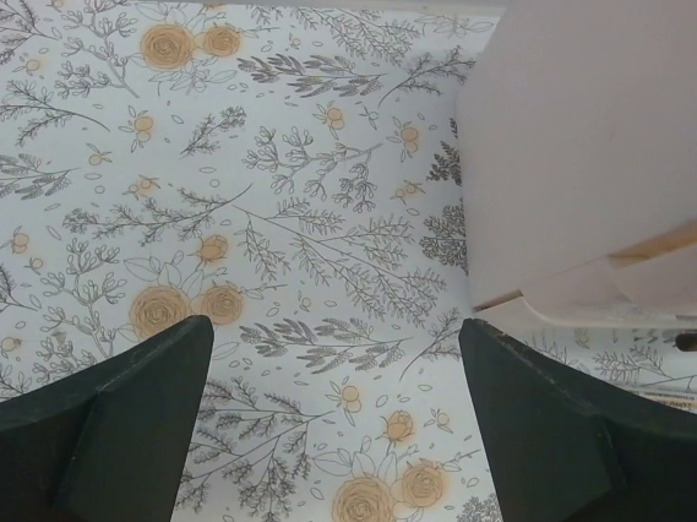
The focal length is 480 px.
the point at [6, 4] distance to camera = 35.7 cm
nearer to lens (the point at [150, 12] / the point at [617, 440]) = the point at [617, 440]
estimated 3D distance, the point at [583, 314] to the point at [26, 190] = 35.7 cm
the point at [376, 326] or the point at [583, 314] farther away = the point at [376, 326]
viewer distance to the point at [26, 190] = 32.6 cm
